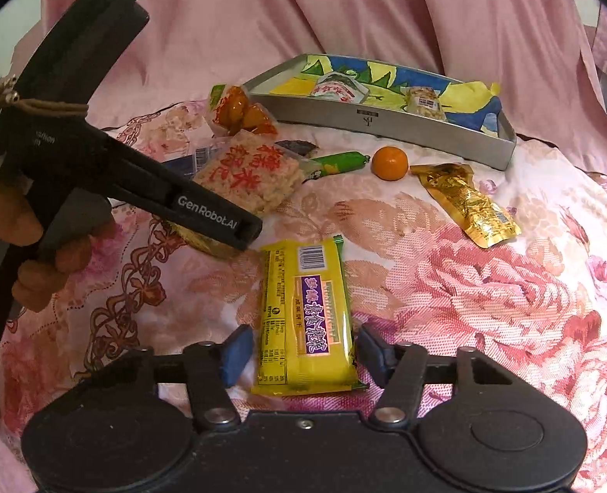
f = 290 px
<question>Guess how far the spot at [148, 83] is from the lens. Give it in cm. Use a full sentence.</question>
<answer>The camera sees the spot at [148, 83] at a depth of 45.8 cm.</answer>
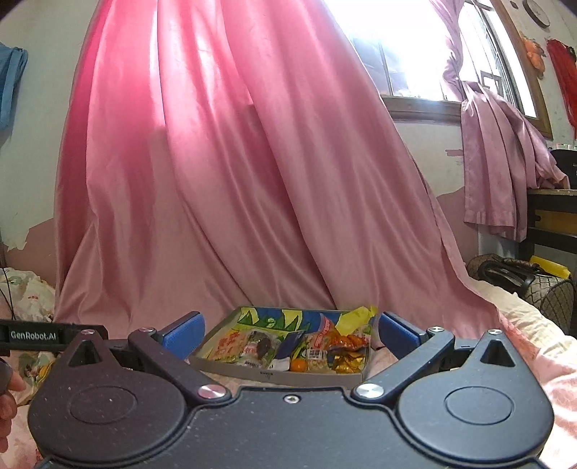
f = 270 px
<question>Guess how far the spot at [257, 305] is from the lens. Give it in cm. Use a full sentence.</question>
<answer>The camera sees the spot at [257, 305] at a depth of 72.3 cm.</answer>
